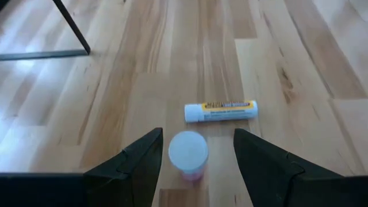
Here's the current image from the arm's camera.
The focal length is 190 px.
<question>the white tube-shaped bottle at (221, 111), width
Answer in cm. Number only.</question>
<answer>1.8</answer>
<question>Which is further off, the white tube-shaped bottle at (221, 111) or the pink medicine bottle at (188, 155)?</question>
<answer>white tube-shaped bottle</answer>
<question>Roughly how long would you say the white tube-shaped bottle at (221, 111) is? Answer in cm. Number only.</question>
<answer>7.4</answer>
